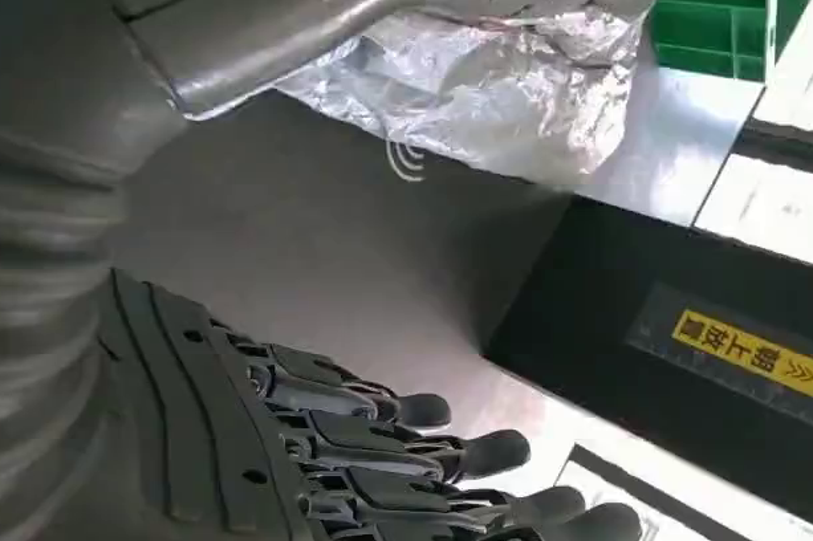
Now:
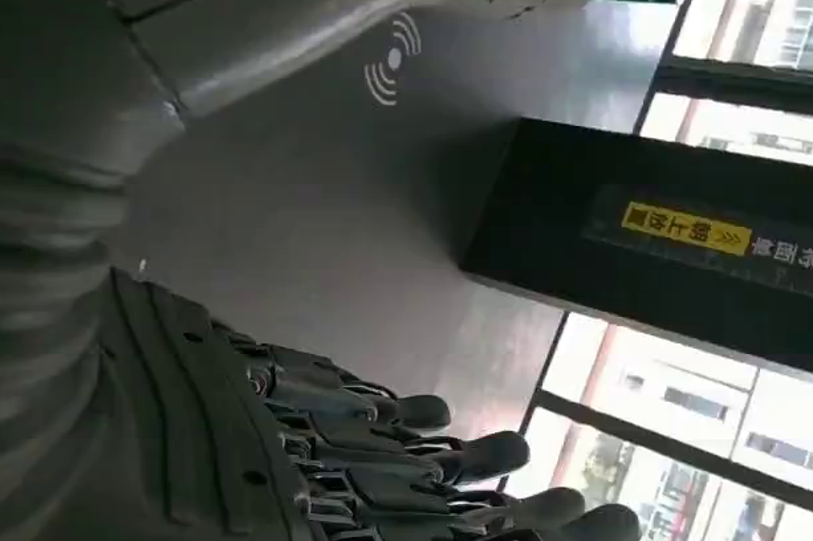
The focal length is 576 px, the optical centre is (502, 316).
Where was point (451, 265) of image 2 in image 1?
[472, 351]
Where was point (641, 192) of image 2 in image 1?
[700, 301]
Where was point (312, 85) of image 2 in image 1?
[317, 161]
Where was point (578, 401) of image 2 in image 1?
[612, 459]
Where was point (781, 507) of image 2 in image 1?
out of view
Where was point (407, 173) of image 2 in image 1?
[430, 255]
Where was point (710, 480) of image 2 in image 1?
out of view
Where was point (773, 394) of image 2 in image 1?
out of view
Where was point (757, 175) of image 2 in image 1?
out of view
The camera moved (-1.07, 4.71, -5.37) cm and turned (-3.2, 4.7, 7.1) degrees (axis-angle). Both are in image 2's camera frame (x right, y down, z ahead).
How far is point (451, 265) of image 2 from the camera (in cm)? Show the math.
Same point in image 1: (472, 351)
Lens distortion: small
Corrected for the turn = (472, 351) rotated by (3.2, -4.7, -7.1) degrees = (427, 325)
Shift in y = 325 − 265 = 60 px
Pixels from centre = 325 − 316 = 9 px
Depth = (focal length × move down − pixels from centre × move ahead) / shift = (576 × 4.71 − 9 × (-5.37)) / 60 = (2712.96 − (-48.33)) / 60 = 2761.29 / 60 = 46.0 cm
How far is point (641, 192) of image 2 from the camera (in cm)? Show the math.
Same point in image 1: (700, 301)
Lens distortion: small
Corrected for the turn = (700, 301) rotated by (3.2, -4.7, -7.1) degrees = (644, 249)
Shift in y = 249 − 192 = 57 px
Pixels from centre = 249 − 316 = -67 px
Depth = (focal length × move down − pixels from centre × move ahead) / shift = (576 × 4.71 − (-67) × (-5.37)) / 57 = (2712.96 − 359.79) / 57 = 2353.17 / 57 = 41.3 cm
